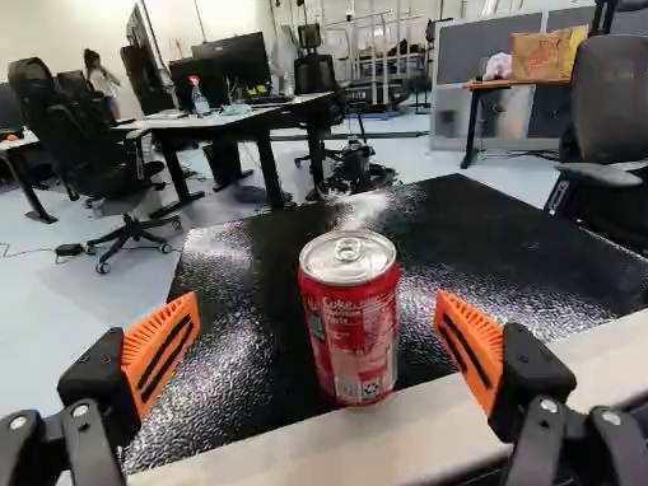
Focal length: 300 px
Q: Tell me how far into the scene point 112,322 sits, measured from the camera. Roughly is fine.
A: 150 cm.
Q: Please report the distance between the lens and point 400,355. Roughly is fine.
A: 23 cm.
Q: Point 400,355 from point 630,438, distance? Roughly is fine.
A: 14 cm.
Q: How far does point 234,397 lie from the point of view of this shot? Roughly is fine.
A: 21 cm.
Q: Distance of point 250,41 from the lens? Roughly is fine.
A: 198 cm.
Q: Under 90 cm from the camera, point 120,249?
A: Nope.
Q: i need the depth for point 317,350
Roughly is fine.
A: 19 cm.
